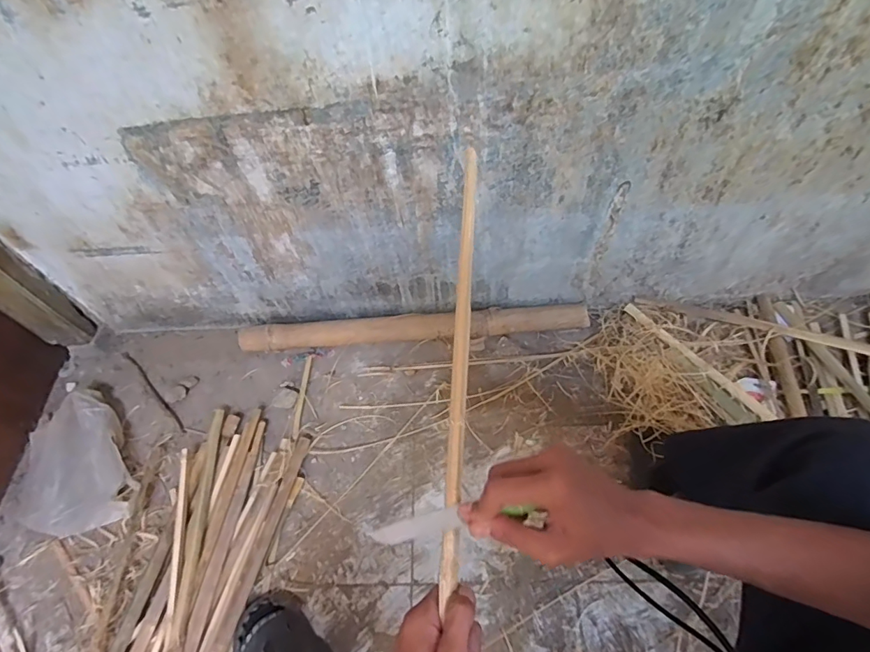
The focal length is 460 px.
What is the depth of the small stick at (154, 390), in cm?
114.1
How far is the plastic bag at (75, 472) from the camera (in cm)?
100.3
